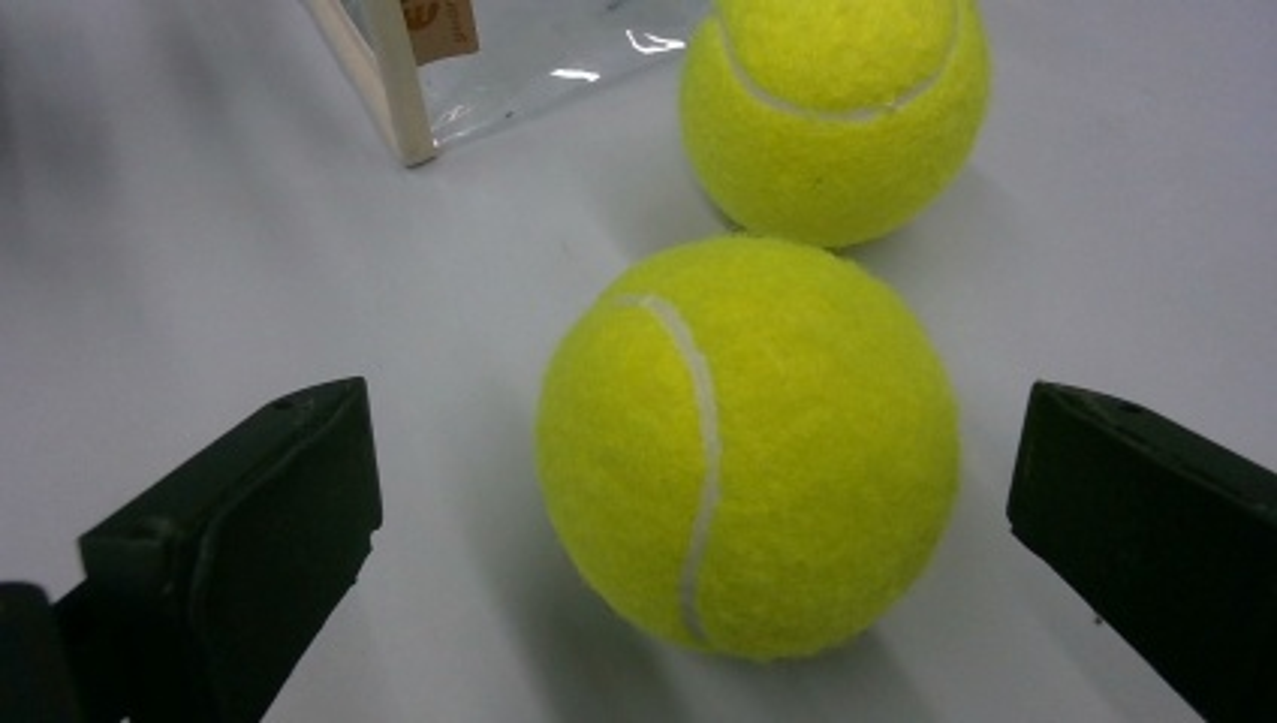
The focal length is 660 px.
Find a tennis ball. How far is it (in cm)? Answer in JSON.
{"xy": [748, 417], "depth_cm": 7.8}
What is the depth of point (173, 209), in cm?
18.8
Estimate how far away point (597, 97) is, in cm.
20.2
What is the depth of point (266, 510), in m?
0.059
